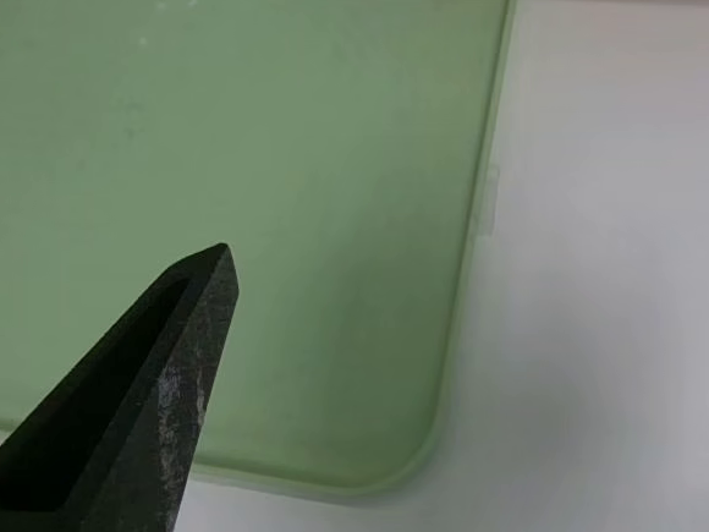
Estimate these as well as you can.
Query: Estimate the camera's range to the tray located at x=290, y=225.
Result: From the viewpoint of this photo, the tray located at x=290, y=225 is 33.6 centimetres away.
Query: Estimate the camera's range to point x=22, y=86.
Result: From the viewpoint of this photo, point x=22, y=86 is 40.2 centimetres away.
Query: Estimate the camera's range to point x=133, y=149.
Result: From the viewpoint of this photo, point x=133, y=149 is 37.1 centimetres away.
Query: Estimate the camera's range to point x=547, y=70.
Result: From the viewpoint of this photo, point x=547, y=70 is 33.1 centimetres away.
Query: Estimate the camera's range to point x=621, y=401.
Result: From the viewpoint of this photo, point x=621, y=401 is 27.5 centimetres away.
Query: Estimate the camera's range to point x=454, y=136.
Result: From the viewpoint of this photo, point x=454, y=136 is 33.0 centimetres away.
